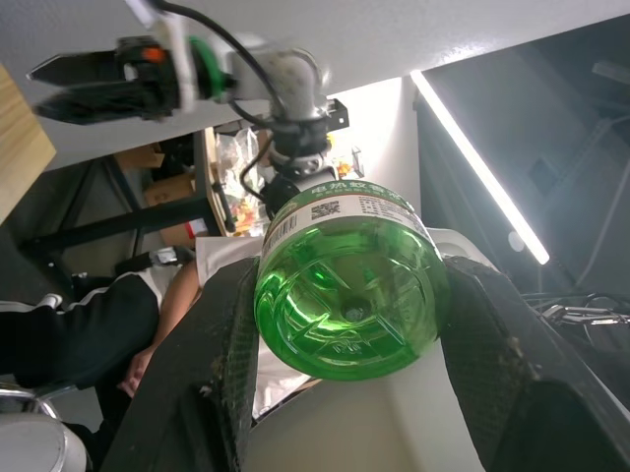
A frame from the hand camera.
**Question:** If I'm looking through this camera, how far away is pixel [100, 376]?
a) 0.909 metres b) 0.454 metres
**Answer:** a

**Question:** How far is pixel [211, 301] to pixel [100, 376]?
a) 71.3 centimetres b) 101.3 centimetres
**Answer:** b

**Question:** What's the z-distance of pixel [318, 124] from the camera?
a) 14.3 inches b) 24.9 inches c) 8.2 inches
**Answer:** a

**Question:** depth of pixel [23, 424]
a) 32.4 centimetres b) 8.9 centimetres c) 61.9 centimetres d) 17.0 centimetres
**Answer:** a

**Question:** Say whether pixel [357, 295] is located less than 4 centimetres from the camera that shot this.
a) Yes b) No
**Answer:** b

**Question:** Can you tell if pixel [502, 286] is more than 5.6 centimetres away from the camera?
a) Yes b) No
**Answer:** a

